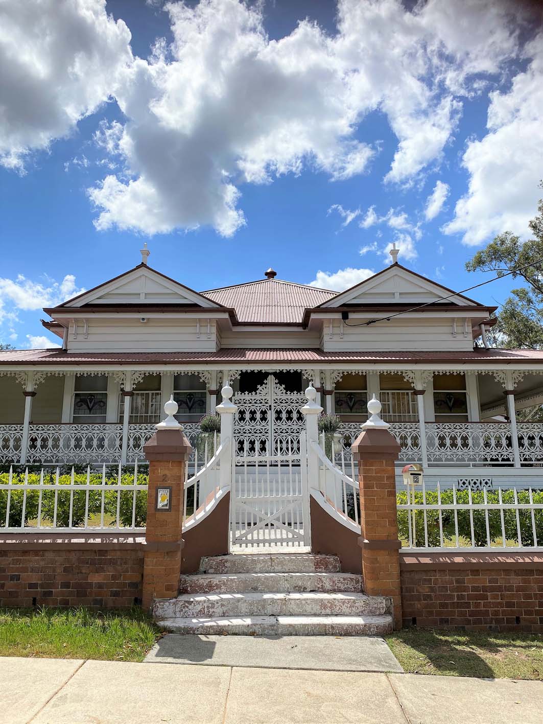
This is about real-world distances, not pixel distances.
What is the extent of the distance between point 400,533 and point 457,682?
2.75 m

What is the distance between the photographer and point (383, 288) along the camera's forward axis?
1644 centimetres

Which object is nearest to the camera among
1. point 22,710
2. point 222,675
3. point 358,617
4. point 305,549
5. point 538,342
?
point 22,710

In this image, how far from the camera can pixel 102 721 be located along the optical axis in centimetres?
320

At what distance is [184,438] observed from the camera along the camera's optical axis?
5.64 m

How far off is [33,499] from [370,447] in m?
5.09

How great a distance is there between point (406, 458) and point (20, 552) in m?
10.3

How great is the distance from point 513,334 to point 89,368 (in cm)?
2643

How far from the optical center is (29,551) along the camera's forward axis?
5.33 metres

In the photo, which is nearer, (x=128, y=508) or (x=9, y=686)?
(x=9, y=686)

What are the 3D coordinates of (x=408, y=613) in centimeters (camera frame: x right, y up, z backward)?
(140, -257, -511)

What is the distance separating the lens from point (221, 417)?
7.39 metres

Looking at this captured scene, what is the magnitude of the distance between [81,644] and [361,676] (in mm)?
2385

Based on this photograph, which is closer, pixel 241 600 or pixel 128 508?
pixel 241 600

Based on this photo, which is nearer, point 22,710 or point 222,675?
point 22,710

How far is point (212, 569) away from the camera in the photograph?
590 cm

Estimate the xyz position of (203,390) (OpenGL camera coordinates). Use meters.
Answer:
(-2.14, -0.88, -15.64)

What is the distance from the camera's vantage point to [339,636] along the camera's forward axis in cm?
481

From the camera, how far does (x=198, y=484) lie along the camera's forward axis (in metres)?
10.3

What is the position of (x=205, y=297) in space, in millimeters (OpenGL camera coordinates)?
(-2102, 2037, -15812)

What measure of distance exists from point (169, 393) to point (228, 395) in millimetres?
8153

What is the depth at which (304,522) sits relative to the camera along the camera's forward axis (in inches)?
266

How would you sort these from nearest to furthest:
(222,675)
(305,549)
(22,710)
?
(22,710), (222,675), (305,549)
